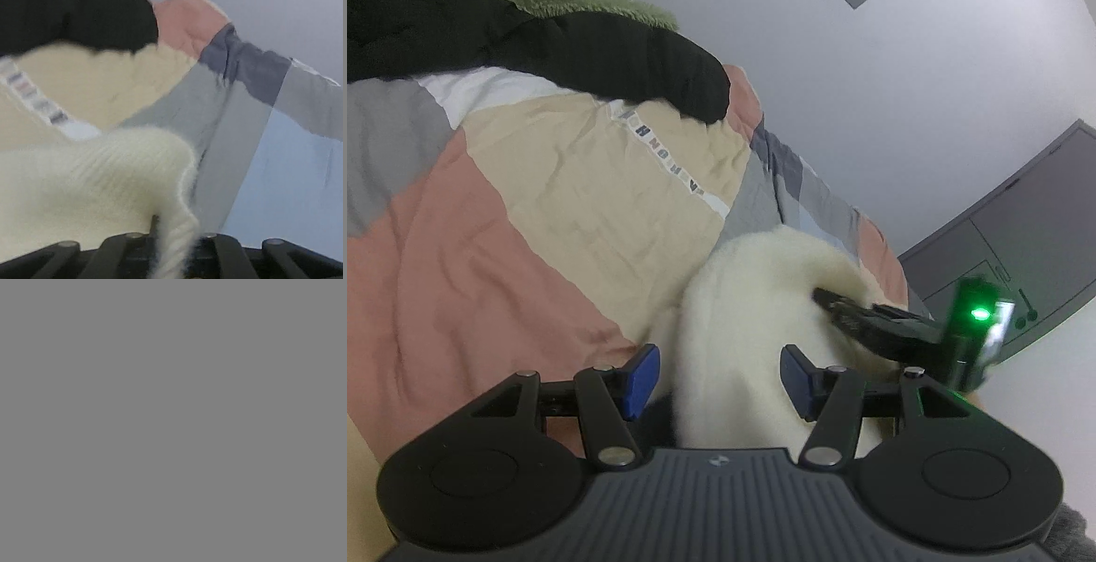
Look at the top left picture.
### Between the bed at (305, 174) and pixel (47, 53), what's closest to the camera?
the bed at (305, 174)

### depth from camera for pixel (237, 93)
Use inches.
15.2 inches

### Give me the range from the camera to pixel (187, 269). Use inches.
3.8 inches

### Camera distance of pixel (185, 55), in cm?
43.1 centimeters

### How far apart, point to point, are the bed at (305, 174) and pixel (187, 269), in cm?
24.7 centimeters

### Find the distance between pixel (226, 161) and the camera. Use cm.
28.8 centimeters

